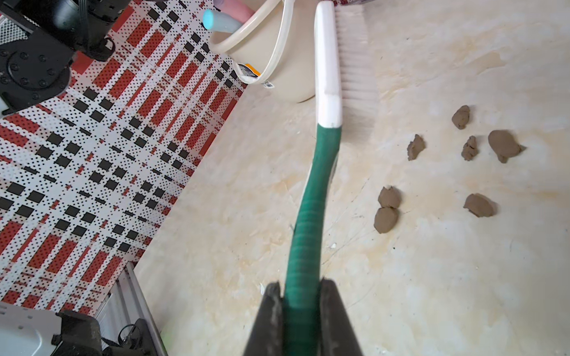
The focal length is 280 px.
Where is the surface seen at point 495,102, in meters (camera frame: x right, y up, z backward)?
(0.230, 0.077, -0.283)

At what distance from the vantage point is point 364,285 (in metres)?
0.298

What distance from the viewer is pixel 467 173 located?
273mm

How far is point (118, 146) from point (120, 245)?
0.223m

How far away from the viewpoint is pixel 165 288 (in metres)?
0.557

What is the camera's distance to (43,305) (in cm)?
63.5

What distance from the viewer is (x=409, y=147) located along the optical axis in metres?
0.326

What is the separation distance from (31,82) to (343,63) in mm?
325

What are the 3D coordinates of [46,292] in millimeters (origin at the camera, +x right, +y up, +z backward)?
(-500, -219, -632)

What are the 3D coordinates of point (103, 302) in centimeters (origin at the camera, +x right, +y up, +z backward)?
(-42.2, -26.6, -69.9)

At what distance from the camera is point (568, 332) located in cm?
18.8

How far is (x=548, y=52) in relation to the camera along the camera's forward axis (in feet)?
0.877

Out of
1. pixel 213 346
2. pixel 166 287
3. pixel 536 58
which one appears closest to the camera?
pixel 536 58

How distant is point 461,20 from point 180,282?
0.608 meters

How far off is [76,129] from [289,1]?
0.522m

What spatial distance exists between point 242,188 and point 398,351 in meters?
0.360

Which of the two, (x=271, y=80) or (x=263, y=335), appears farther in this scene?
(x=271, y=80)

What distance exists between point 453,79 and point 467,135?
0.085 metres

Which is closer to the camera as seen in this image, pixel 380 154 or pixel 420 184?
pixel 420 184

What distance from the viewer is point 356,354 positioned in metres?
0.070

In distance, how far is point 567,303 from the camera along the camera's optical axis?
0.193 metres

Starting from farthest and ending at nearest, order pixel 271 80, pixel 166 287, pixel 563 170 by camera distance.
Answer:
1. pixel 166 287
2. pixel 271 80
3. pixel 563 170

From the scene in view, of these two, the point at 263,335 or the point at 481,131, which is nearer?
the point at 263,335
